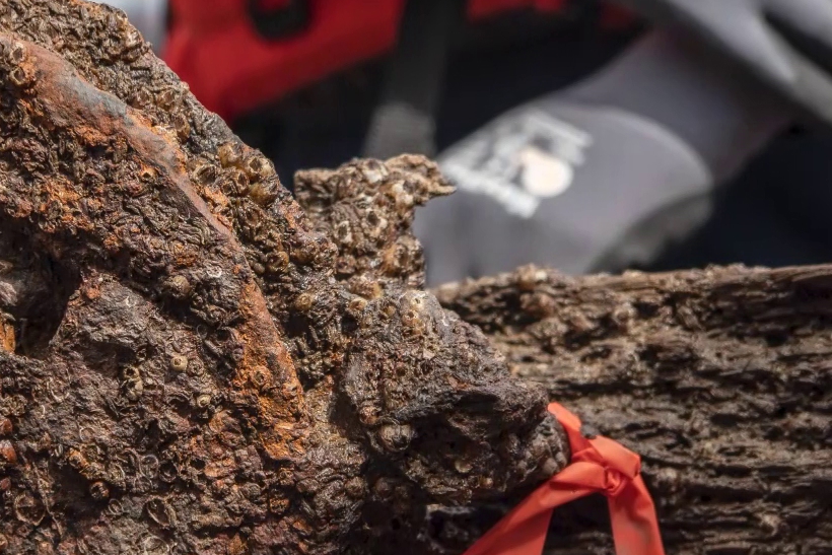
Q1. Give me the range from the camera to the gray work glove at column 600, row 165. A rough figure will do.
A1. approximately 43 inches

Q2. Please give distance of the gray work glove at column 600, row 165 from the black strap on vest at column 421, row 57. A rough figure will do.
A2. approximately 3 inches

